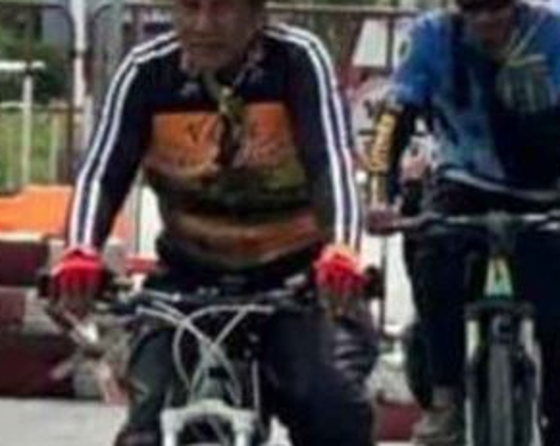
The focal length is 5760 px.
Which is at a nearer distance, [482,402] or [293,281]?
[293,281]

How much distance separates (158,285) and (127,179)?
0.22 meters

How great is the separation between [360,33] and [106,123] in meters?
21.4

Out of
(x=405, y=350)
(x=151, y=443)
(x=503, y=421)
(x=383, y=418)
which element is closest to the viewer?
(x=151, y=443)

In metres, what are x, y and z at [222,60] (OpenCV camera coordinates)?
(-0.11, -0.32, 11.20)

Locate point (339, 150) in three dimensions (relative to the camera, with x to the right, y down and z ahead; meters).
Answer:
(0.12, -0.14, 11.15)

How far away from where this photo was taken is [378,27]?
32211 millimetres

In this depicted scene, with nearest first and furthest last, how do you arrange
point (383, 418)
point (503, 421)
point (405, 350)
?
point (503, 421) < point (405, 350) < point (383, 418)

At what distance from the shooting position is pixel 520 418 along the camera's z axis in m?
14.9

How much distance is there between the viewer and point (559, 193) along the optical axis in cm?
1519

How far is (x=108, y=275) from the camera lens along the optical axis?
36.1ft

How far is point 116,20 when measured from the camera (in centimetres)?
3274

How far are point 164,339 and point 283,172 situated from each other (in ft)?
1.64

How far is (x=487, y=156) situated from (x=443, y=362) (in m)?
0.69

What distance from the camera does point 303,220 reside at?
37.2 ft

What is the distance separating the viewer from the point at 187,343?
36.0 feet

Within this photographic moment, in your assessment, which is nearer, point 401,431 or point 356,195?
point 356,195

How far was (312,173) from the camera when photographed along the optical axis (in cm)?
1119

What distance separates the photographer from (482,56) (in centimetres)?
1505

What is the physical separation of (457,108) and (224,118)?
3942mm

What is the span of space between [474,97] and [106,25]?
19.6 m

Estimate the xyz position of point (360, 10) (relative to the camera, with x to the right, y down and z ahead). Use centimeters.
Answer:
(42, -109, 2967)
